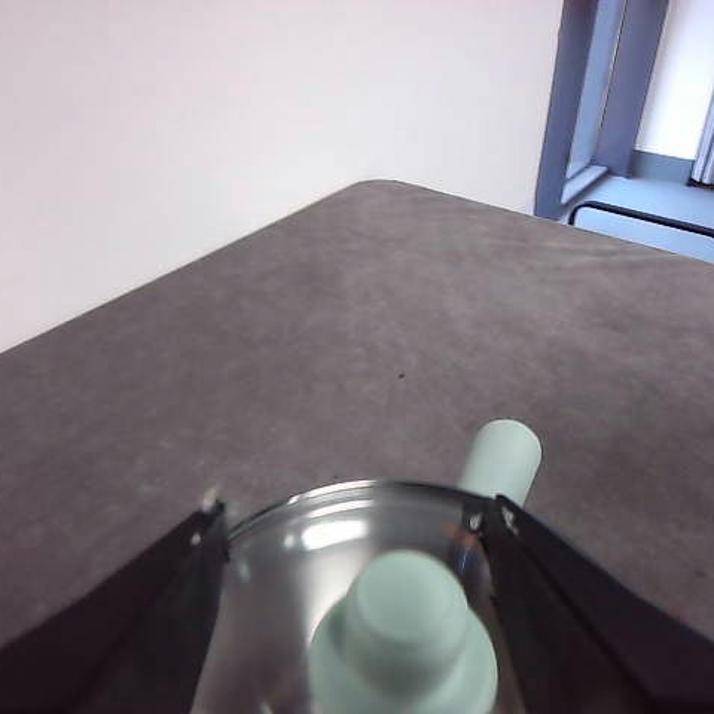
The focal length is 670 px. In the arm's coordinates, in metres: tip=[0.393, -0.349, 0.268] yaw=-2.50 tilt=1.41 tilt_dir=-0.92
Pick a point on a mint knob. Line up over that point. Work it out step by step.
Mint knob: at (402, 646)
Going straight down, the gripper lands at: (369, 680)
Offset right in the picture ≈ 0.008 m
Offset up in the picture ≈ 0.003 m
Picture right, in the arm's axes = (cos(yaw), sin(yaw)) = (cos(-2.50), sin(-2.50)) = (-0.801, -0.598)
Picture up, in the arm's axes = (-sin(yaw), cos(yaw)) = (0.598, -0.801)
Move = offset right × picture right + offset up × picture up = 0.008 × (-0.801, -0.598) + 0.003 × (0.598, -0.801) = (-0.005, -0.007) m
New position = tip + move = (0.393, -0.349) + (-0.005, -0.007) = (0.388, -0.356) m
Length of the move = √((-0.005)² + (-0.007)²) = 0.009 m
Lined up to begin with (within 0.02 m)? 0.009 < 0.02, so yes
